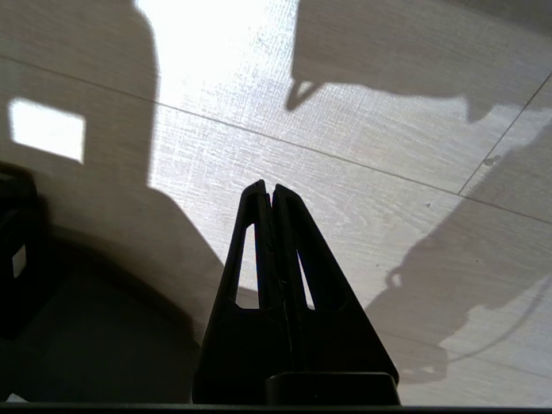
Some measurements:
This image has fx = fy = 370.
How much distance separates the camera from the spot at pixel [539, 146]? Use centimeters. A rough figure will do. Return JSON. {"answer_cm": 29}
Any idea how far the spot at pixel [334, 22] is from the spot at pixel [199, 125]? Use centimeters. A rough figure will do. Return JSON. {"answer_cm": 12}
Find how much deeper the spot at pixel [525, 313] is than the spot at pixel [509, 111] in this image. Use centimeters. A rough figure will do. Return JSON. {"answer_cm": 12}
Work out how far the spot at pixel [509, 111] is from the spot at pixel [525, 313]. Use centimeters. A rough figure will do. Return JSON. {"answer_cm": 23}
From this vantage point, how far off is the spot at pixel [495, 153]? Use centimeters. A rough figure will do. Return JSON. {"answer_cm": 29}
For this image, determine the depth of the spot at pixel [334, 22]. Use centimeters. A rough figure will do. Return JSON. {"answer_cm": 24}
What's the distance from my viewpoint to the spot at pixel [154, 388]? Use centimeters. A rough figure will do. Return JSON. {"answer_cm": 33}
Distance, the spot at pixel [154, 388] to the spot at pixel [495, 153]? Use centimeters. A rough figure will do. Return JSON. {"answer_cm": 34}
